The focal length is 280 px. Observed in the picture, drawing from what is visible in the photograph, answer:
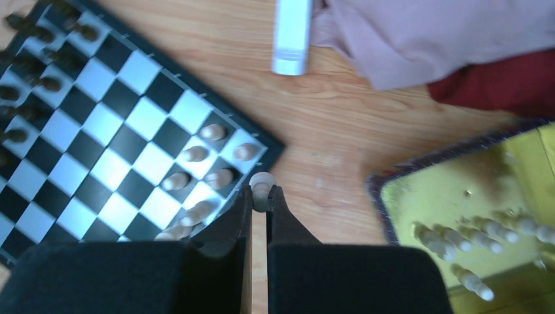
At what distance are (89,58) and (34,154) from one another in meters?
0.113

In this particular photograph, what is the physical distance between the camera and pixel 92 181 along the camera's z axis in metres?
0.280

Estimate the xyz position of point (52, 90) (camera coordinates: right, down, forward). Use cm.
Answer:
(-22.1, -6.4, 27.6)

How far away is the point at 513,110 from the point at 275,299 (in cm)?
32.3

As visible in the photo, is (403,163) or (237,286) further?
(403,163)

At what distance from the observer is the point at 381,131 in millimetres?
276

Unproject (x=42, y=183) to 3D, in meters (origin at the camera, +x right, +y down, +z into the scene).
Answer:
(-0.237, 0.029, 0.284)

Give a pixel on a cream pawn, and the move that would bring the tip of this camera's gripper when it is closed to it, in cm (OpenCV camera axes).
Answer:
(263, 182), offset (0.0, -0.5, -0.4)

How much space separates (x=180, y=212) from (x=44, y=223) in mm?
144

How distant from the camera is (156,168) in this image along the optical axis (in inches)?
10.84

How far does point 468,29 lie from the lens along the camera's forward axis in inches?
8.39

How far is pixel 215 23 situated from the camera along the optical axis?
281 mm

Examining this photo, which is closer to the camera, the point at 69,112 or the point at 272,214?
the point at 272,214

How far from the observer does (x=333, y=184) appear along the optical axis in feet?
0.926

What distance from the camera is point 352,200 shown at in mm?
282

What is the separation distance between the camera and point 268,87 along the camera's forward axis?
0.922 ft

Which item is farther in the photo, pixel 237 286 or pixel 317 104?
pixel 317 104

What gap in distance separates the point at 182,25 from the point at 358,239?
0.279 meters
